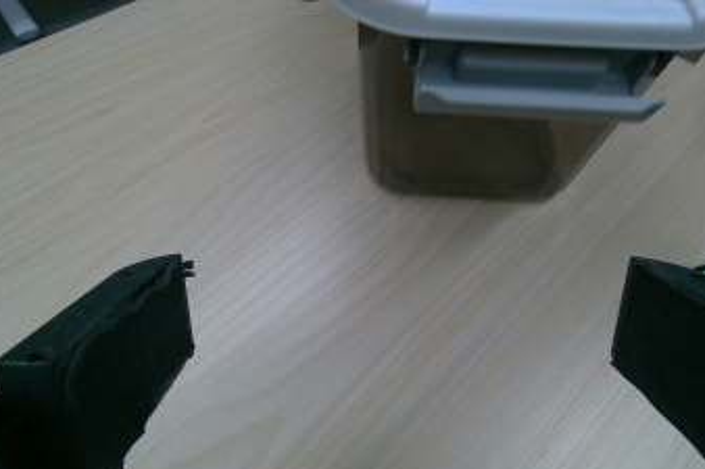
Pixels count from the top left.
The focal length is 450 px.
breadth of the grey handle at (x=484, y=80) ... 1.0 in
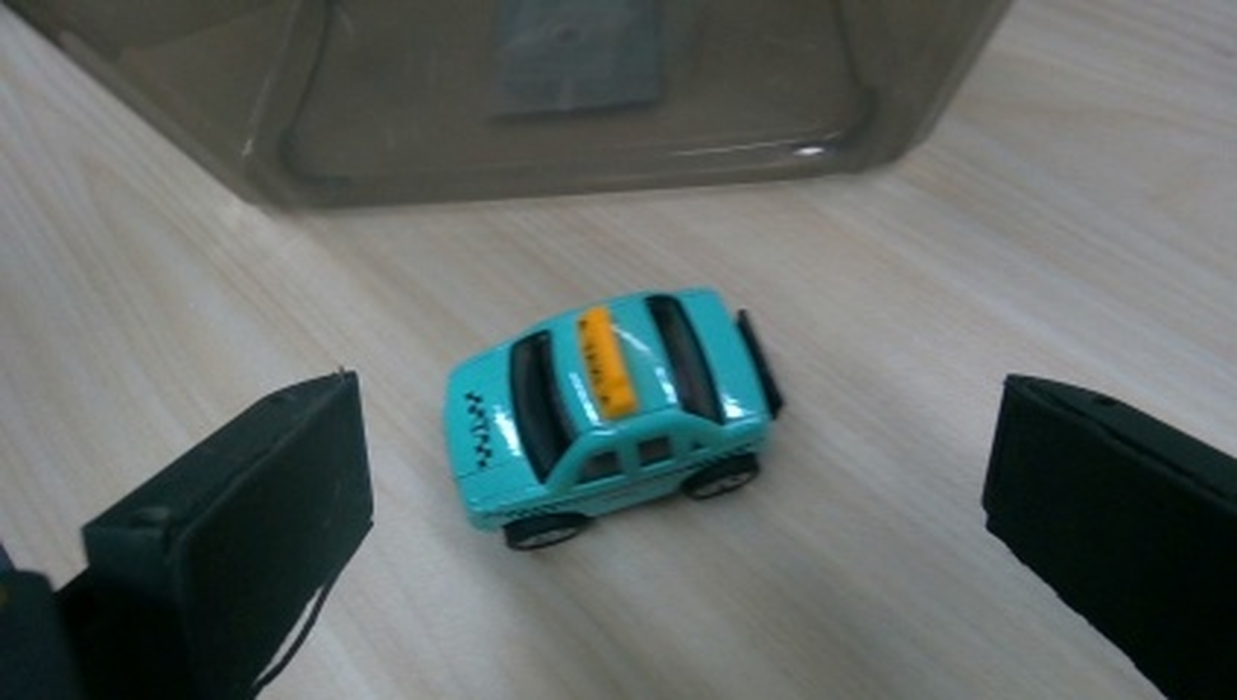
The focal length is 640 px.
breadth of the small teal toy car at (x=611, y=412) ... 1.5 in
